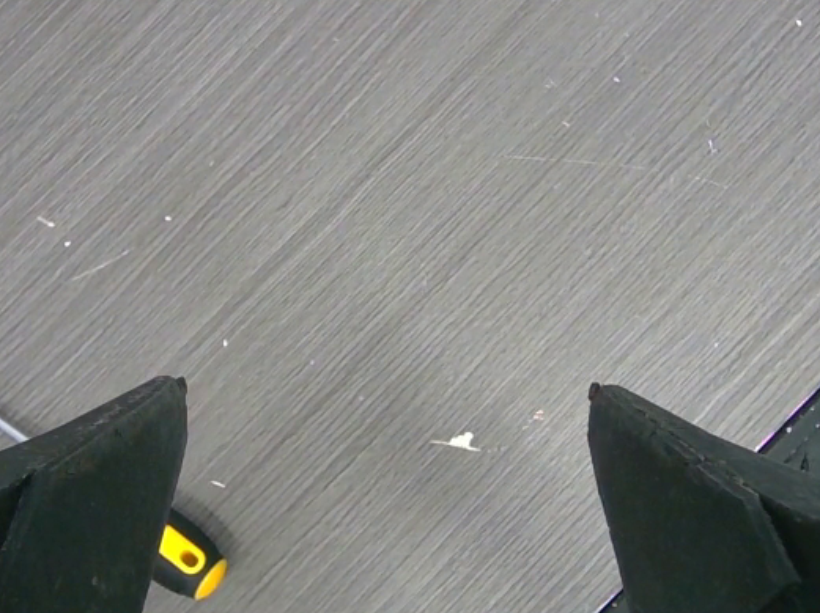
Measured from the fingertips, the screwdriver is 8.0 in away.
